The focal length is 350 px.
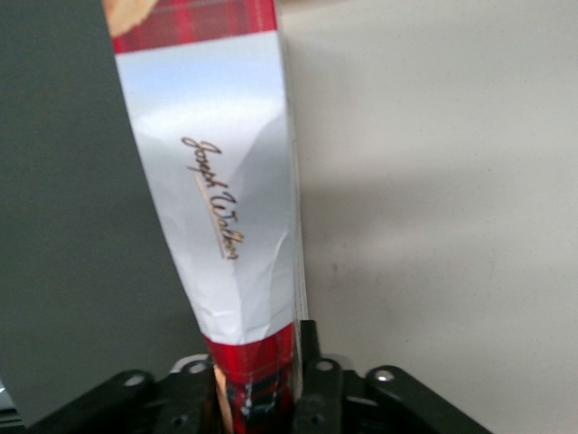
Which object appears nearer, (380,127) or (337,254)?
(380,127)

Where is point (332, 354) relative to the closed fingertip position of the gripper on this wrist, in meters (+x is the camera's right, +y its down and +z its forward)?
(0.037, 0.027, 0.045)

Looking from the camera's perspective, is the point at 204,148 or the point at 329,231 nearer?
the point at 204,148

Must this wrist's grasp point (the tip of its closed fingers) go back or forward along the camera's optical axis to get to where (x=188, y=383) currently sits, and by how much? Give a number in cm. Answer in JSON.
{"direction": "back", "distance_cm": 5.7}

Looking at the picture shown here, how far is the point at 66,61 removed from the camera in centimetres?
17.2

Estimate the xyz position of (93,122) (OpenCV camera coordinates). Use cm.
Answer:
(-10.2, -5.1, 17.9)

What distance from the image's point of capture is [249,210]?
0.250ft

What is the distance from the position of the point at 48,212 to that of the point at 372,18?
19.7cm

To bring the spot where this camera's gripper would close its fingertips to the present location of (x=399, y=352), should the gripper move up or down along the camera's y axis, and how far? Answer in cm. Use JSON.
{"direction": "down", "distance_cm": 2.4}

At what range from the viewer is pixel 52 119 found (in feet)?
0.592

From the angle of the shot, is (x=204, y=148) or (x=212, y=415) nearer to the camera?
(x=204, y=148)

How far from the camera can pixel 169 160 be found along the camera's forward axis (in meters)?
0.071

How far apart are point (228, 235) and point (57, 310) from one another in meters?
0.194

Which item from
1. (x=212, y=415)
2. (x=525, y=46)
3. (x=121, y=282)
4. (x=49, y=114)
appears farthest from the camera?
(x=121, y=282)

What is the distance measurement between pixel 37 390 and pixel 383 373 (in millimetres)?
243

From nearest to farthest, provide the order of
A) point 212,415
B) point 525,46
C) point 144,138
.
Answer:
point 144,138 → point 212,415 → point 525,46

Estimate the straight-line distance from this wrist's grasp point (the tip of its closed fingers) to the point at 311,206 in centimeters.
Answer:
6.8

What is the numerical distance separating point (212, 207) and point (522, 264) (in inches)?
7.01

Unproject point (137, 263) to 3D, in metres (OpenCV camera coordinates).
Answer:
(-0.088, 0.024, 0.199)

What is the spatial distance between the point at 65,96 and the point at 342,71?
14.0 cm

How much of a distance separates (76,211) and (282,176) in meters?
0.167

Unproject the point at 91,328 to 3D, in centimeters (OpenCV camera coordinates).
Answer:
(-12.3, 6.6, 21.5)

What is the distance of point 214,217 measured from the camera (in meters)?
0.076

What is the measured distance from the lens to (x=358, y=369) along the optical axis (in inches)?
8.31

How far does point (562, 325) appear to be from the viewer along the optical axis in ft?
0.626

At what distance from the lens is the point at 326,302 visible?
200 mm

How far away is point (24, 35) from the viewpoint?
0.560 feet
